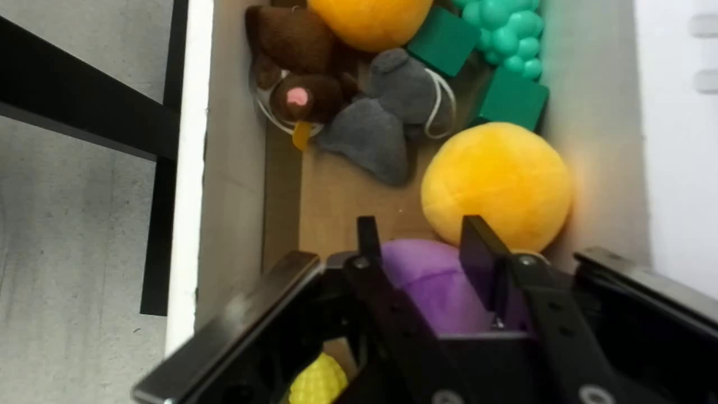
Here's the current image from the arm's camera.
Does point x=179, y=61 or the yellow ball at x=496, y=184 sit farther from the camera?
Point x=179, y=61.
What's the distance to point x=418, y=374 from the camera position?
About 78 mm.
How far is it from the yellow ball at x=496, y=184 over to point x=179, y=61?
About 751 mm.
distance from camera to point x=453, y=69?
About 212 mm.
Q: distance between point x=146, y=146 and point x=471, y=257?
About 562 mm.
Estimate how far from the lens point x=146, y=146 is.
About 590 mm.
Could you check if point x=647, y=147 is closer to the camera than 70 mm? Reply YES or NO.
NO.
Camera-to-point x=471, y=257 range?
About 161 mm.
